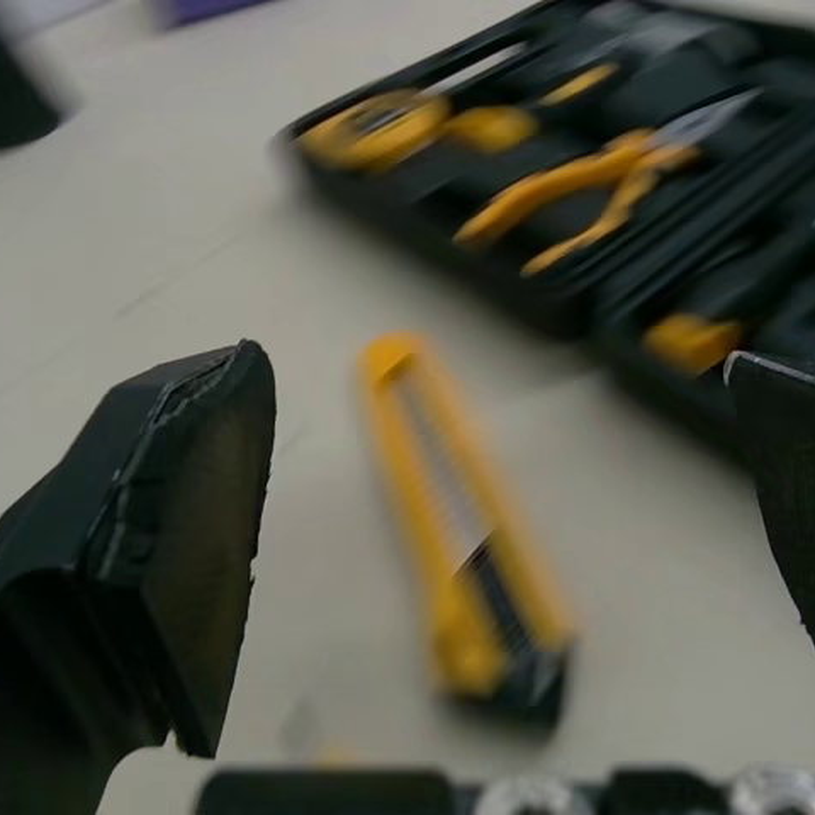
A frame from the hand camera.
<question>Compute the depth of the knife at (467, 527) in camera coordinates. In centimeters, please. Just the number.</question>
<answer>20.1</answer>
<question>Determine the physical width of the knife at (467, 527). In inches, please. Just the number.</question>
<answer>1.4</answer>
